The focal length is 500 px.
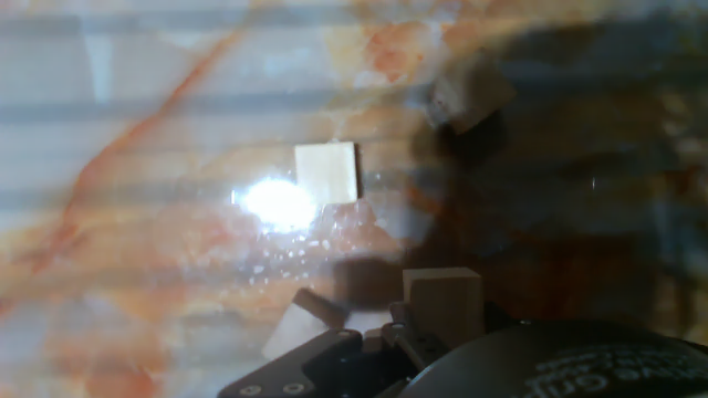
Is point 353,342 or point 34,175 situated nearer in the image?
point 353,342

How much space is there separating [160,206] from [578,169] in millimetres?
230

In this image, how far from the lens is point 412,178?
0.28 metres

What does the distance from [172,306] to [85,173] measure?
0.09 m

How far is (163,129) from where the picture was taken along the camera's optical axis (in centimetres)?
27.2

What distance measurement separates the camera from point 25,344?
0.27 metres

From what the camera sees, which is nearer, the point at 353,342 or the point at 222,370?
the point at 353,342

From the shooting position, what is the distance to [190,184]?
273 millimetres

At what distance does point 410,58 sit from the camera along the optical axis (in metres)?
0.27

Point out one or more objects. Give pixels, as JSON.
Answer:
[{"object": "block", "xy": [443, 303]}]

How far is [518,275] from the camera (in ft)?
0.91

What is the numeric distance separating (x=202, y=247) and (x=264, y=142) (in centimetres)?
6.7

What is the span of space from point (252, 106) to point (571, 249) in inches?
7.58

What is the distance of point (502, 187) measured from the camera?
0.28 m

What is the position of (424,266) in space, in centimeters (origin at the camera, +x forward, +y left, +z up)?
(27.7, -3.5, -3.7)

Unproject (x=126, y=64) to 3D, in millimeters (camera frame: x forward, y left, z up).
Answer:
(271, 126, 74)

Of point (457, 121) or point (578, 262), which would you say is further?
point (578, 262)

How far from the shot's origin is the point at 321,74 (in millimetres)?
273
